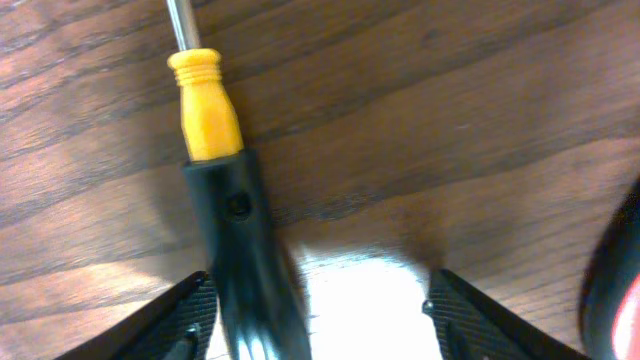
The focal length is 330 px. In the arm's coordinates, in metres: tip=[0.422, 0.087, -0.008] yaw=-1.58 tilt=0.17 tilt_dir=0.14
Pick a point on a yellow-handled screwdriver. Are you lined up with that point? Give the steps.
Yellow-handled screwdriver: at (263, 319)
Spot straight below the gripper: (316, 290)
Gap right in the image ≈ -0.012 m
Gap up in the image ≈ 0.003 m
Image right, in the arm's axes = (cos(yaw), sin(yaw)) = (cos(-1.58), sin(-1.58)) = (-0.009, -1.000)
Image up, in the arm's axes = (-sin(yaw), cos(yaw)) = (1.000, -0.009)
Move = gap right · image right + gap up · image up = -0.012 · (-0.009, -1.000) + 0.003 · (1.000, -0.009) = (0.003, 0.012) m
Goal = tip + move = (0.422, 0.087) + (0.003, 0.012) = (0.425, 0.099) m
Distance to move = √(0.003² + 0.012²) = 0.012 m
Lined up (within 0.02 m)? 0.012 < 0.02, so yes
